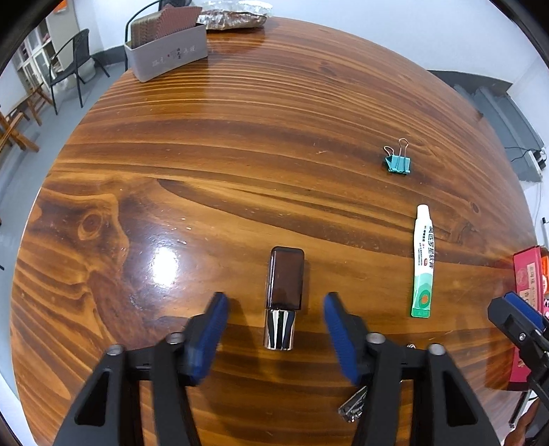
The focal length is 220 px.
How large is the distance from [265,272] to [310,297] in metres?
0.03

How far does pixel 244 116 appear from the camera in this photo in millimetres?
188

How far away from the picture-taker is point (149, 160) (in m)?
0.16

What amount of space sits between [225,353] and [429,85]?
2.032 ft

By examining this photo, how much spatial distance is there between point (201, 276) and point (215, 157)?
94 millimetres

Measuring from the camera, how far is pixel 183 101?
0.19 m

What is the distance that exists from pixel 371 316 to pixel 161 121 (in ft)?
0.82

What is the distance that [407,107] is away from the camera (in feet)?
0.82

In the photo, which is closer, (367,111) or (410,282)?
(410,282)

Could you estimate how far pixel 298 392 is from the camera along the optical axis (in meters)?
0.11

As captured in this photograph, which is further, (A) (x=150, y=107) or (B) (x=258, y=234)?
(A) (x=150, y=107)

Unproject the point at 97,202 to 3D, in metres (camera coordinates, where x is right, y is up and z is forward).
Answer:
(-0.151, 0.021, 0.139)

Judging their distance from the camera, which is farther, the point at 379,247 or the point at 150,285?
the point at 379,247

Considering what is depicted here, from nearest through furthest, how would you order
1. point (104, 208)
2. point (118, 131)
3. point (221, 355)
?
1. point (221, 355)
2. point (104, 208)
3. point (118, 131)

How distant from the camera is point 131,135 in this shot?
0.17 meters

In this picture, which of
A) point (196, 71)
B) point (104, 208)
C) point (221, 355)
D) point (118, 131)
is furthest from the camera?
point (196, 71)

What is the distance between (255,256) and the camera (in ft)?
0.45

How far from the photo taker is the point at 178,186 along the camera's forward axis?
15.1 cm

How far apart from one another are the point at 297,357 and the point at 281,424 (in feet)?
0.17

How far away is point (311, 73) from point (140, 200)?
26.0 centimetres

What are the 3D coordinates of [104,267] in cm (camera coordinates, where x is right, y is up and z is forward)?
(-12.6, -2.9, 12.1)

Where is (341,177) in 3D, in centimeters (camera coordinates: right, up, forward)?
(5.6, 3.9, 17.2)

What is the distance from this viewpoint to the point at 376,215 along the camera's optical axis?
0.533 feet
